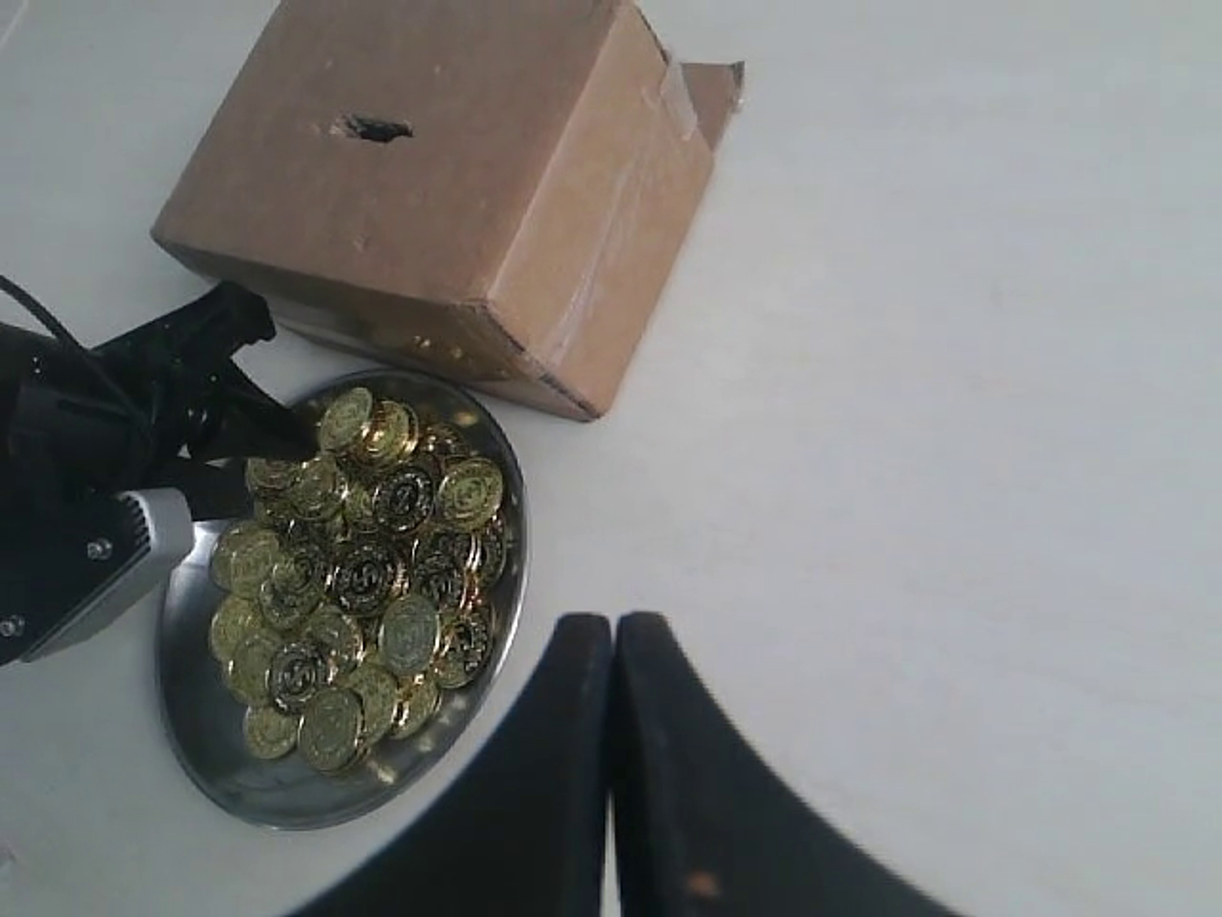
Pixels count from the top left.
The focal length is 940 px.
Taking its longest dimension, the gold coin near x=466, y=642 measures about 3.2 cm.
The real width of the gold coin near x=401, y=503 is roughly 3.1 cm.
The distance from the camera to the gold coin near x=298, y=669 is 41.9 cm.
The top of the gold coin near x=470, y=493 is 1.9 cm above the table.
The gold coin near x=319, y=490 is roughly 2.9 cm across.
